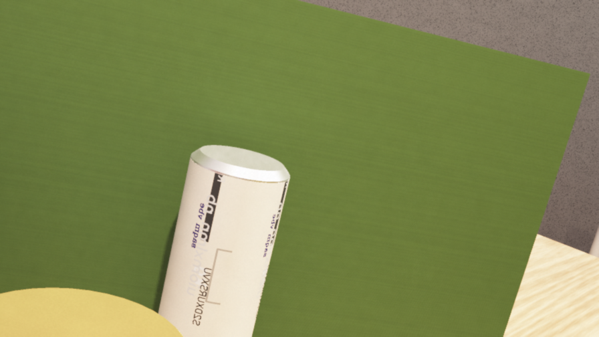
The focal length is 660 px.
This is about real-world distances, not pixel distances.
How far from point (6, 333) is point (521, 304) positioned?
541 millimetres

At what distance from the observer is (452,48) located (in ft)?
1.294

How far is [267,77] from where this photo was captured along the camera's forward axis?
1.243 ft

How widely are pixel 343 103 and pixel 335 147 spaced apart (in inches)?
1.05

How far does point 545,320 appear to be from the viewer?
0.604m

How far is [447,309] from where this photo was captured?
44.0cm

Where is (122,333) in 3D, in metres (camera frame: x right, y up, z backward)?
(-0.055, -0.051, -0.202)

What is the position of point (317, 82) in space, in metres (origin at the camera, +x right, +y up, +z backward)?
(0.010, 0.050, -0.385)

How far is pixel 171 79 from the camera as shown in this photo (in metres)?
0.370

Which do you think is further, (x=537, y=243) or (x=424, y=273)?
(x=537, y=243)

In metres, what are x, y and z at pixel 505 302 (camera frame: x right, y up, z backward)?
(0.140, -0.091, -0.447)

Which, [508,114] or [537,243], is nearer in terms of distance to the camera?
[508,114]

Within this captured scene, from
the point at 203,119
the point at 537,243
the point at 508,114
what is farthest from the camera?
the point at 537,243

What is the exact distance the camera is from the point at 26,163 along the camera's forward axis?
1.204 feet

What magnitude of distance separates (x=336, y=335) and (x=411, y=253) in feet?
0.241

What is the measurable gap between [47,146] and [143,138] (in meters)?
0.052

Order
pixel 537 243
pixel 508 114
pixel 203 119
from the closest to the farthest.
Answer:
1. pixel 203 119
2. pixel 508 114
3. pixel 537 243

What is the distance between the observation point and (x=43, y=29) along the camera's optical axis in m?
0.351

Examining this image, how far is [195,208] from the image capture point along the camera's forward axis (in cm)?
32.9

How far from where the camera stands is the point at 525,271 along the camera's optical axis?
2.431 ft

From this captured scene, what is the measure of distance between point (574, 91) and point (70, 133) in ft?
1.010

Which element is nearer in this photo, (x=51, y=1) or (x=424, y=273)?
(x=51, y=1)

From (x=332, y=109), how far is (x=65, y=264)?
0.596ft
